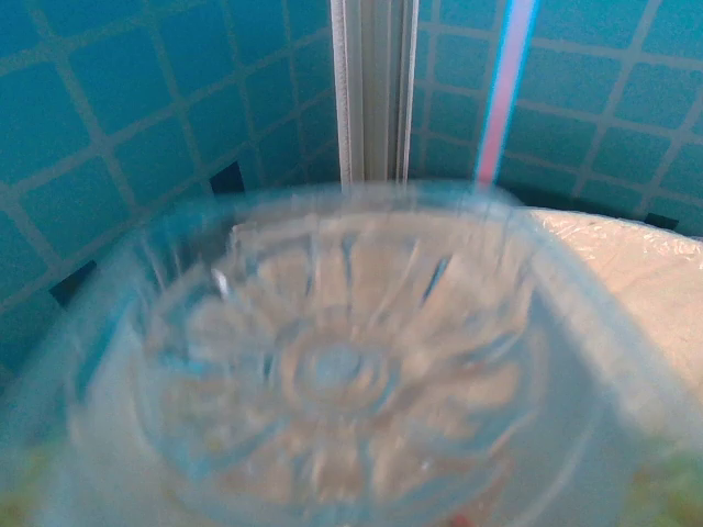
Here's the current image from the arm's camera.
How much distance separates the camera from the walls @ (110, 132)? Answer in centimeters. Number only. 16.3
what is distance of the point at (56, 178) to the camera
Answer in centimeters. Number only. 15.2
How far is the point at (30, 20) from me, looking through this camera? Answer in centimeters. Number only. 13.0
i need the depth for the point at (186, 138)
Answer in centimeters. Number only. 19.3
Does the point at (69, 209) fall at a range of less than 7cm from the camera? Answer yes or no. No
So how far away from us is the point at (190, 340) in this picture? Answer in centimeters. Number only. 18.6
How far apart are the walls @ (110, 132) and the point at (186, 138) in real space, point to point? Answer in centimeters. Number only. 3.6
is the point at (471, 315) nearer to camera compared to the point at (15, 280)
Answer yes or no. No
